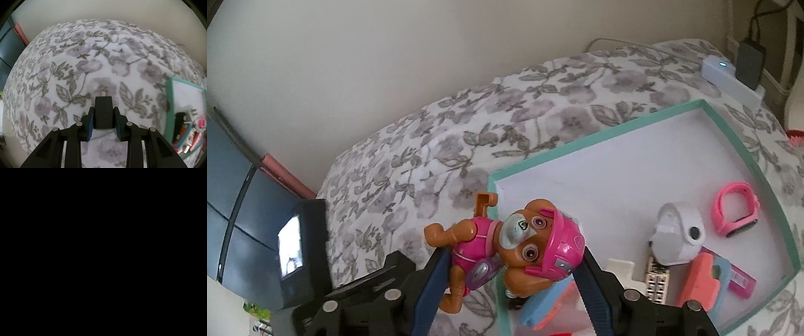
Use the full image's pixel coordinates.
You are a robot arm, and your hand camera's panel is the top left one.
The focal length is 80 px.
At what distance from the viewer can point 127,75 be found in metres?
0.17

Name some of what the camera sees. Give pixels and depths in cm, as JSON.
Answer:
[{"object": "black charger plug", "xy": [103, 112], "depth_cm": 11.2}, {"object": "floral bedspread", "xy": [90, 64], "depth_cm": 19.1}]

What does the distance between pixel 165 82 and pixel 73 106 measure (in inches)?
9.11

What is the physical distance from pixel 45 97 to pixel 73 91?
8.6cm

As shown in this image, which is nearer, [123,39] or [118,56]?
[118,56]

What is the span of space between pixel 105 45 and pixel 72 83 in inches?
5.44

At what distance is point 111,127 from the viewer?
3.93 inches

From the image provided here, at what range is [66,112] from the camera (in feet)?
0.50

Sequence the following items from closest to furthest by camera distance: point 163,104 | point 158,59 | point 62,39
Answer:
point 163,104, point 158,59, point 62,39

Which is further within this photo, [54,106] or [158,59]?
[158,59]

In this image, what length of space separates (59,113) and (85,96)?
0.236 ft

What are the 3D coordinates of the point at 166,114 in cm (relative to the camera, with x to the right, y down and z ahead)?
(14.8, 6.0, 13.5)

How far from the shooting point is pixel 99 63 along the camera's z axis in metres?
0.19

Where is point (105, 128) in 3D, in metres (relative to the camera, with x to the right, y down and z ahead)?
(0.003, 0.055, 0.100)

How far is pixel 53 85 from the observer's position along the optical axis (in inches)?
7.00

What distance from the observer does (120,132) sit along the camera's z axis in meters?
0.07

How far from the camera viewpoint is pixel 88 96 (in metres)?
0.16

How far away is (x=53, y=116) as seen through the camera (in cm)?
14.9
